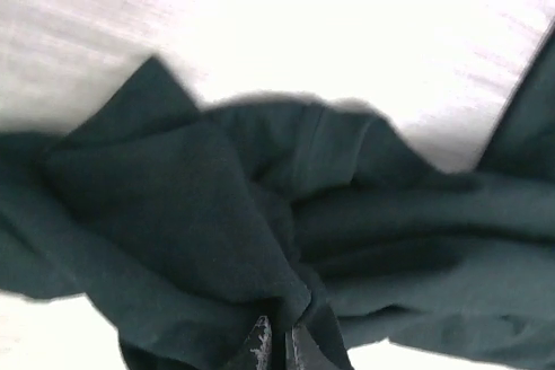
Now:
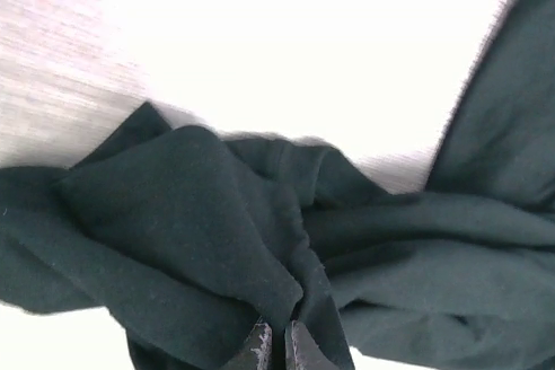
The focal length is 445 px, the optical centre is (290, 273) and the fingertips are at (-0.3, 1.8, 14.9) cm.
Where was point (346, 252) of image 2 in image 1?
[385, 238]
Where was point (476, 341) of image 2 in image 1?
[515, 334]
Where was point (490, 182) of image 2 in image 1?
out of view
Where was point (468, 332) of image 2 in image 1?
[508, 326]
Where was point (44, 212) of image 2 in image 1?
[33, 193]
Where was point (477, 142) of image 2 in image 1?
[549, 112]
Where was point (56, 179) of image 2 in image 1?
[47, 156]
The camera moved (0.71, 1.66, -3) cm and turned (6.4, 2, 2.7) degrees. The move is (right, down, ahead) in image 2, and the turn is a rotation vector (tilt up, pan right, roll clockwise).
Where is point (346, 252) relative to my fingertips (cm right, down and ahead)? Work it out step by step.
Match in image 1: (385, 238)
Lens distortion: small
Without the rotation = (385, 238) rotated by (-6.4, -2, -2.7) degrees = (368, 284)
Disparity in y = 284 − 252 = 32 px
Pixels from centre = 284 − 273 = 11 px
Depth = (focal length × move down − pixels from centre × move ahead) / disparity = (445 × 1.66 − 11 × (-3)) / 32 = (738.7 − (-33)) / 32 = 771.7 / 32 = 24.1 cm
Right of the camera = (x − centre x) × depth / focal length = (346 − 290) × 24.1 / 445 = 3.0 cm
Down from the camera = (y − centre y) × depth / focal length = (252 − 273) × 24.1 / 445 = -1.1 cm
Offset = (right, down, depth) − fingertips = (3.0, -1.1, 24.1) − (-0.3, 1.8, 14.9) = (3.3, -2.9, 9.2) cm
Would the fingertips close on that exact spot? no
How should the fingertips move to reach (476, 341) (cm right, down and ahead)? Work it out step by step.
Match in image 1: (515, 334)
Lens distortion: small
Without the rotation = (515, 334) rotated by (-6.4, -2, -2.7) degrees = (504, 374)
Disparity in y = 374 − 341 = 33 px
Pixels from centre = 374 − 273 = 101 px
Depth = (focal length × move down − pixels from centre × move ahead) / disparity = (445 × 1.66 − 101 × (-3)) / 33 = (738.7 − (-303)) / 33 = 1041.7 / 33 = 31.6 cm
Right of the camera ≈ 13.3 cm
Down from the camera ≈ 4.9 cm
Offset = (right, down, depth) − fingertips = (13.3, 4.9, 31.6) − (-0.3, 1.8, 14.9) = (13.6, 3.1, 16.7) cm
Would the fingertips close on that exact spot? no
